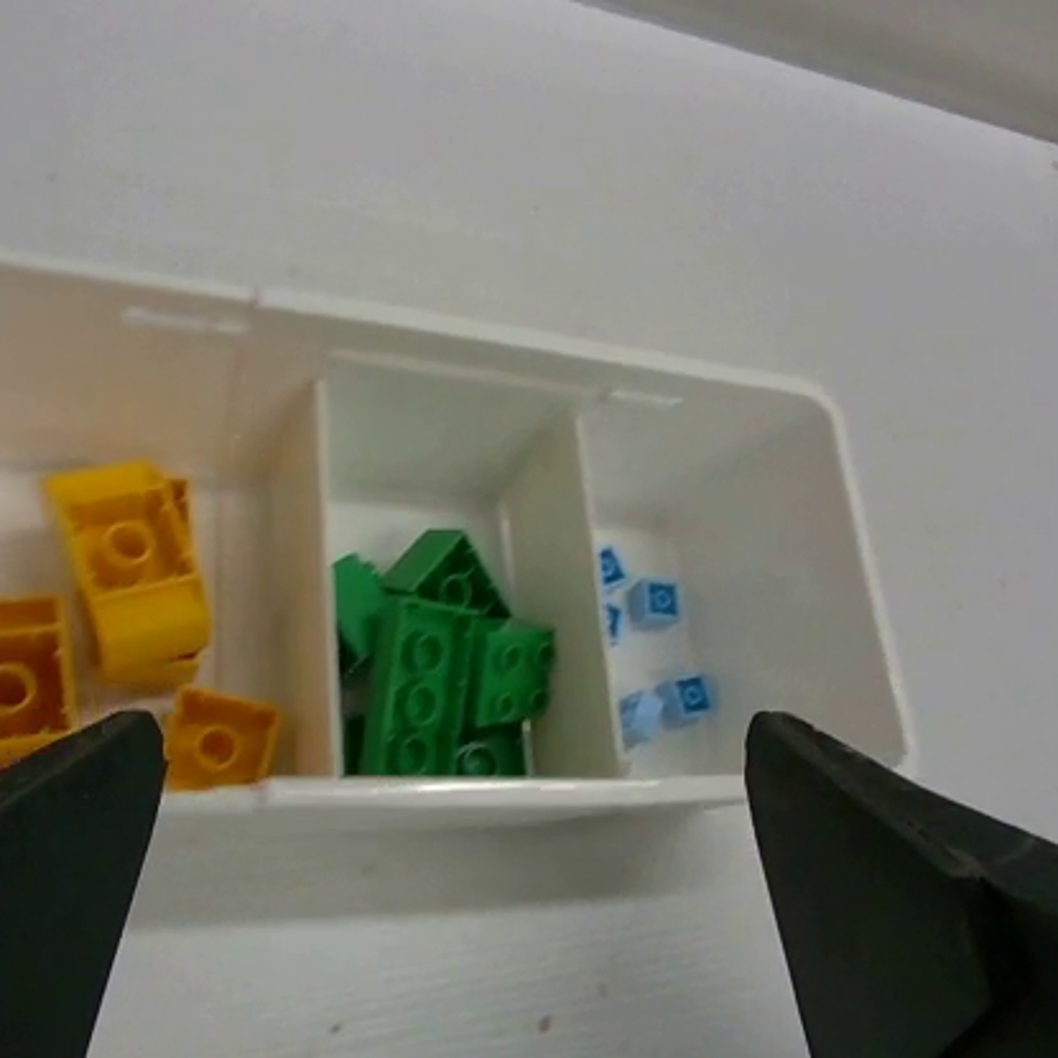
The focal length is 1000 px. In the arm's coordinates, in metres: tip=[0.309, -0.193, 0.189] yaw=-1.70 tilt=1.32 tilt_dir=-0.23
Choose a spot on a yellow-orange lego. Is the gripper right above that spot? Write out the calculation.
Yellow-orange lego: pixel (3, 687)
Going straight down, the gripper lands at: (263, 904)
Error right in the picture ≈ -0.080 m
Error up in the picture ≈ 0.047 m
Picture right, in the arm's axes = (cos(yaw), sin(yaw)) = (cos(-1.70), sin(-1.70)) = (-0.129, -0.992)
Picture up, in the arm's axes = (-sin(yaw), cos(yaw)) = (0.992, -0.129)
Move = error right × picture right + error up × picture up = -0.080 × (-0.129, -0.992) + 0.047 × (0.992, -0.129) = (0.057, 0.073) m
Target = tip + move = (0.309, -0.193) + (0.057, 0.073) = (0.366, -0.120) m
Length of the move = √(0.057² + 0.073²) = 0.093 m
Lined up (within 0.02 m)? 0.093 ≥ 0.02, so no
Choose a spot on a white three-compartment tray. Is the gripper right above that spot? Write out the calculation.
White three-compartment tray: pixel (332, 427)
Going straight down, the gripper lands at: (263, 904)
Error right in the picture ≈ 0.001 m
Error up in the picture ≈ 0.144 m
Picture right, in the arm's axes = (cos(yaw), sin(yaw)) = (cos(-1.70), sin(-1.70)) = (-0.129, -0.992)
Picture up, in the arm's axes = (-sin(yaw), cos(yaw)) = (0.992, -0.129)
Move = error right × picture right + error up × picture up = 0.001 × (-0.129, -0.992) + 0.144 × (0.992, -0.129) = (0.143, -0.020) m
Target = tip + move = (0.309, -0.193) + (0.143, -0.020) = (0.452, -0.213) m
Length of the move = √(0.143² + (-0.020)²) = 0.144 m
Lined up (within 0.02 m)? 0.144 ≥ 0.02, so no
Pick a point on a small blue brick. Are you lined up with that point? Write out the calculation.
Small blue brick: pixel (656, 597)
Going straight down, the gripper lands at: (263, 904)
Error right in the picture ≈ 0.136 m
Error up in the picture ≈ 0.119 m
Picture right, in the arm's axes = (cos(yaw), sin(yaw)) = (cos(-1.70), sin(-1.70)) = (-0.129, -0.992)
Picture up, in the arm's axes = (-sin(yaw), cos(yaw)) = (0.992, -0.129)
Move = error right × picture right + error up × picture up = 0.136 × (-0.129, -0.992) + 0.119 × (0.992, -0.129) = (0.101, -0.150) m
Target = tip + move = (0.309, -0.193) + (0.101, -0.150) = (0.410, -0.343) m
Length of the move = √(0.101² + (-0.150)²) = 0.181 m
Lined up (within 0.02 m)? 0.181 ≥ 0.02, so no
